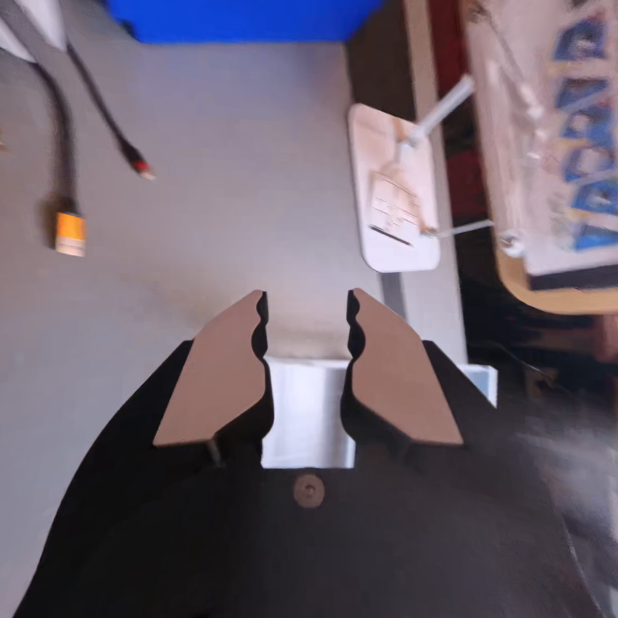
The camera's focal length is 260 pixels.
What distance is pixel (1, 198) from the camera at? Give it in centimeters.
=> 18.6 cm
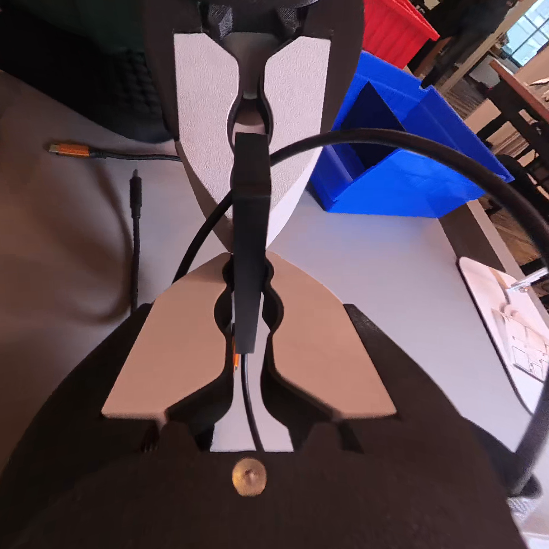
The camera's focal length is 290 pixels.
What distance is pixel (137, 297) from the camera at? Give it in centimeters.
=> 18.3 cm
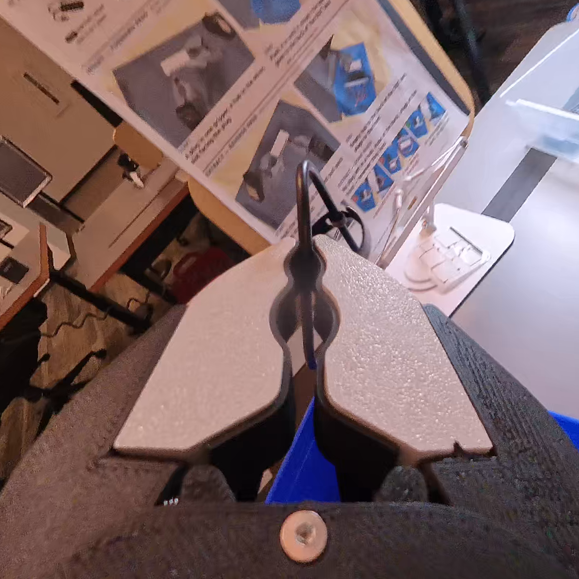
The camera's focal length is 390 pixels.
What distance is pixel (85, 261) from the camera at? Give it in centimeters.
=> 173.0 cm
